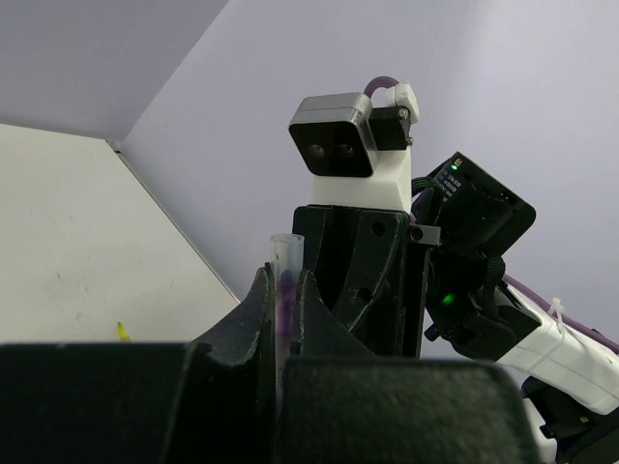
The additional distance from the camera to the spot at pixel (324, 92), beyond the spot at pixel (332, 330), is 24.4 inches.
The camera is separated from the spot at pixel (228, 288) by 30.1 inches.
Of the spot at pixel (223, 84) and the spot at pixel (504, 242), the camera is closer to the spot at pixel (504, 242).
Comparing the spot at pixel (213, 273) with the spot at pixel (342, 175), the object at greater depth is the spot at pixel (213, 273).
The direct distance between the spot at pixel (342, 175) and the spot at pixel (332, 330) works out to 5.5 inches.
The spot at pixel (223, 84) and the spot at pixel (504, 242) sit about 26.2 inches from each other.
